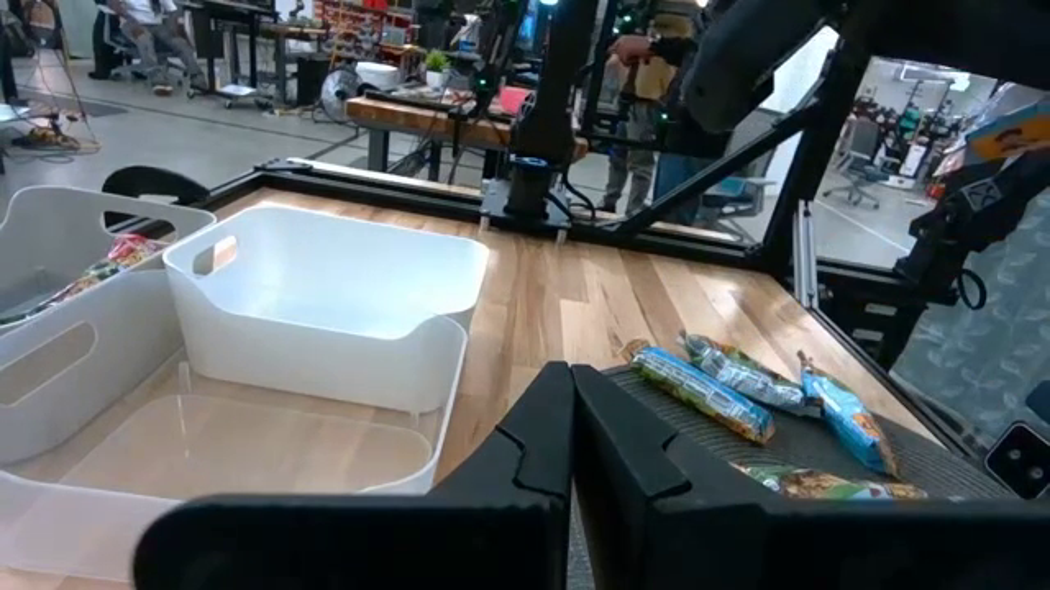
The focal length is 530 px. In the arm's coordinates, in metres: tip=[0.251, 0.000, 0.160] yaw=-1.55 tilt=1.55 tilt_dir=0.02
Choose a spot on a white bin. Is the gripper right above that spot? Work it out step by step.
White bin: pixel (337, 292)
Where the gripper would land: below the picture
Error right in the picture: about -0.157 m
Error up in the picture: about 0.329 m
Picture right, in the arm's axes = (cos(yaw), sin(yaw)) = (cos(-1.55), sin(-1.55)) = (0.021, -1.000)
Picture up, in the arm's axes = (-sin(yaw), cos(yaw)) = (1.000, 0.021)
Move = error right * picture right + error up * picture up = -0.157 * (0.021, -1.000) + 0.329 * (1.000, 0.021) = (0.326, 0.164) m
Target = tip + move = (0.251, 0.000) + (0.326, 0.164) = (0.577, 0.164) m
Length of the move = sqrt(0.326^2 + 0.164^2) = 0.365 m
Lined up (within 0.02 m)? 0.365 >= 0.02, so no
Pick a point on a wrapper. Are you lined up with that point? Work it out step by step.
Wrapper: pixel (719, 359)
Where the gripper would land: below the picture
Error right in the picture: about 0.170 m
Error up in the picture: about 0.302 m
Picture right, in the arm's axes = (cos(yaw), sin(yaw)) = (cos(-1.55), sin(-1.55)) = (0.021, -1.000)
Picture up, in the arm's axes = (-sin(yaw), cos(yaw)) = (1.000, 0.021)
Move = error right * picture right + error up * picture up = 0.170 * (0.021, -1.000) + 0.302 * (1.000, 0.021) = (0.306, -0.164) m
Target = tip + move = (0.251, 0.000) + (0.306, -0.164) = (0.557, -0.164) m
Length of the move = sqrt(0.306^2 + (-0.164)^2) = 0.347 m
Lined up (within 0.02 m)? 0.347 >= 0.02, so no
